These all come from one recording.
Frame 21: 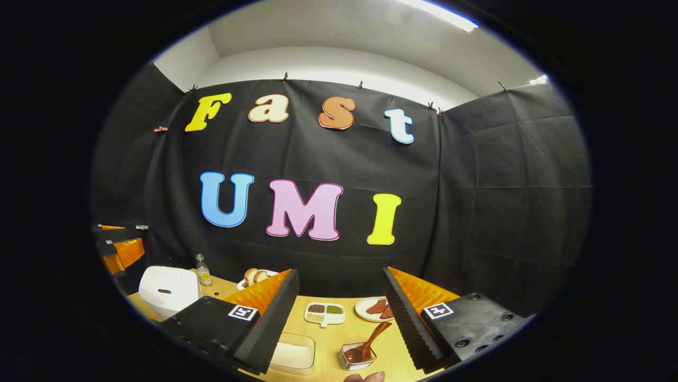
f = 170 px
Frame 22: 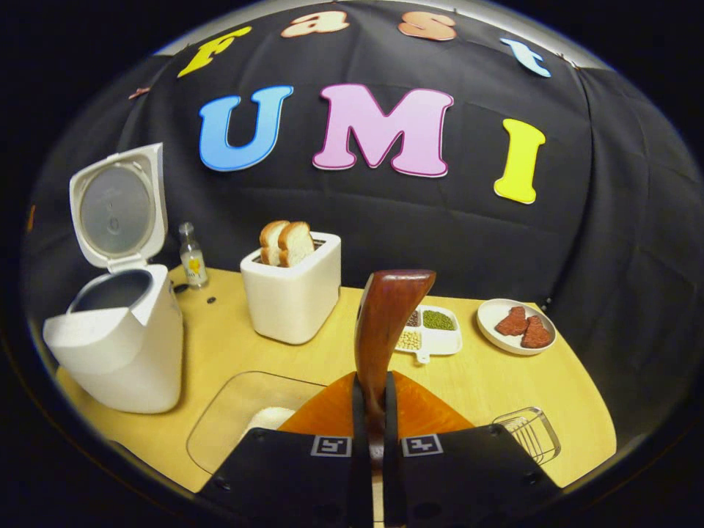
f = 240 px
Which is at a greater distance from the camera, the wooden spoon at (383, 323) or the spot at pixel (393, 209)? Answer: Of the pair the wooden spoon at (383, 323) and the spot at pixel (393, 209), the one farther out is the spot at pixel (393, 209).
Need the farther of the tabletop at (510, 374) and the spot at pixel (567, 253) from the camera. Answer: Seen from the camera, of the tabletop at (510, 374) and the spot at pixel (567, 253) the further one is the spot at pixel (567, 253).
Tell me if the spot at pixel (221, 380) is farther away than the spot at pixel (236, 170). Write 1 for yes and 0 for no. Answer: 0
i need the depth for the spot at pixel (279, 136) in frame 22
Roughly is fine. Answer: The camera sees the spot at pixel (279, 136) in frame 22 at a depth of 0.55 m.
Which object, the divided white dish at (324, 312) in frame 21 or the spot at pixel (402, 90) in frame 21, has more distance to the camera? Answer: Of the divided white dish at (324, 312) in frame 21 and the spot at pixel (402, 90) in frame 21, the more remote from the camera is the spot at pixel (402, 90) in frame 21.
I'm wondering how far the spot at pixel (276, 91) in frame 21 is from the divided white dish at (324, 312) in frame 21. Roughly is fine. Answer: The divided white dish at (324, 312) in frame 21 and the spot at pixel (276, 91) in frame 21 are 1.37 m apart.
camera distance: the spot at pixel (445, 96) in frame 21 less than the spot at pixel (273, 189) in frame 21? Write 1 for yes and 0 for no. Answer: 0
